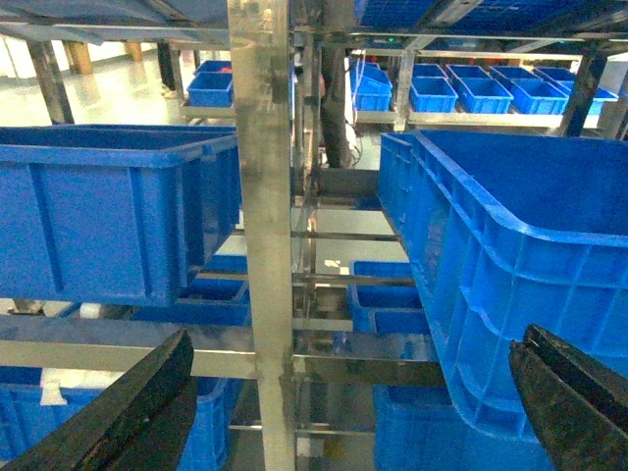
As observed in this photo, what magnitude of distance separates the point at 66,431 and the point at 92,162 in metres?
0.387

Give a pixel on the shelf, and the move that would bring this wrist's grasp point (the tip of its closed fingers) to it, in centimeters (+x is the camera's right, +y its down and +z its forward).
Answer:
(262, 236), offset (-6.0, -3.1, 23.1)

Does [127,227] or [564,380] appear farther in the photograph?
[127,227]

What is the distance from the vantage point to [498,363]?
0.274 meters

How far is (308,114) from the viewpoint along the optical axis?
3.286 ft

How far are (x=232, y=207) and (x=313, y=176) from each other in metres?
0.426

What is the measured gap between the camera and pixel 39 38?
2.883ft

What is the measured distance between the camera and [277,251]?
33.8 cm

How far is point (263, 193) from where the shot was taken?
31.5 centimetres

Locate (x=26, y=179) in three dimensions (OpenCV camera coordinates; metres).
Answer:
(-0.305, -0.070, 0.403)

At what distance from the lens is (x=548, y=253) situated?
23.4 cm

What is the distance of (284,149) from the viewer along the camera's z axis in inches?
11.80

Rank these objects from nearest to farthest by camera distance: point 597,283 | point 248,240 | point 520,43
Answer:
1. point 597,283
2. point 248,240
3. point 520,43

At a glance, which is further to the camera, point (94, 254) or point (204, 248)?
point (204, 248)

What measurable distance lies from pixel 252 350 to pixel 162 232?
161 millimetres

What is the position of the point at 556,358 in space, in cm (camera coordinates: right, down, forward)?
(5.1, 2.4, 8.6)

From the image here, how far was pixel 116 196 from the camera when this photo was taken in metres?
0.408

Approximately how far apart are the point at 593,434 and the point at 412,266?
18.11 inches
